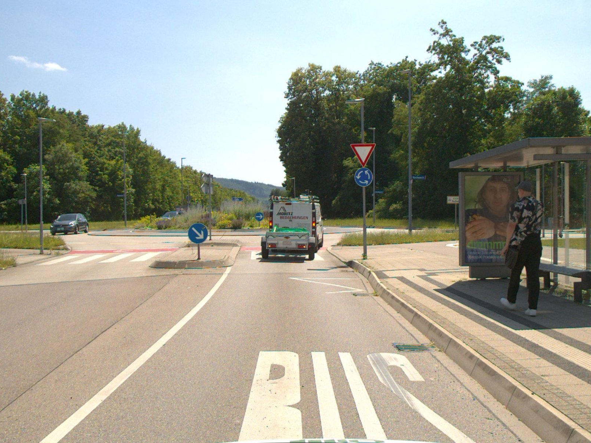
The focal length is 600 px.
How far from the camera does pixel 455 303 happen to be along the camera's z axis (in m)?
9.29

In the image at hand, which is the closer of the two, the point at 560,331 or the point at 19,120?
the point at 560,331

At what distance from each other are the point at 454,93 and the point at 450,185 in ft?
29.1

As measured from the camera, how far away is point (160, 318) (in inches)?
354

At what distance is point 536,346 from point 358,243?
21233mm

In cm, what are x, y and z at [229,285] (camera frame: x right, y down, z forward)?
(-146, 135, 1327)

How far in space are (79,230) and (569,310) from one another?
40345 mm

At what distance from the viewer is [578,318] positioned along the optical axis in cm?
776

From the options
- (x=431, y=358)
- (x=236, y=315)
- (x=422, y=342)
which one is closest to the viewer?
(x=431, y=358)

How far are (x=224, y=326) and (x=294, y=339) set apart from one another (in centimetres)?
129

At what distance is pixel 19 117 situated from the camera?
7478cm

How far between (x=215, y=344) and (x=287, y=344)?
0.88 m

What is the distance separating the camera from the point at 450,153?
59715 millimetres

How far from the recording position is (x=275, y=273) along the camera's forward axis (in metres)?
15.8

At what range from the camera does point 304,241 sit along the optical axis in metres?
19.2

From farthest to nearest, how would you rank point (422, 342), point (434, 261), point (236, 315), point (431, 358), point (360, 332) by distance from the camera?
point (434, 261) > point (236, 315) > point (360, 332) > point (422, 342) > point (431, 358)

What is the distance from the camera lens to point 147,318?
353 inches

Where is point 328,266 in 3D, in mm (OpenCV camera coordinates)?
(1002, 1297, 18074)

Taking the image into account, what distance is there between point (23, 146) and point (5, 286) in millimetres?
68553

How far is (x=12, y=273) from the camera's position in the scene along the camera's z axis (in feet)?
57.1

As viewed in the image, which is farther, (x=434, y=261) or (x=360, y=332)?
(x=434, y=261)

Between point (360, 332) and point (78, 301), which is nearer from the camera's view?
point (360, 332)

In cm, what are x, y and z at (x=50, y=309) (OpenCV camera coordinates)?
(-418, 143, 1025)
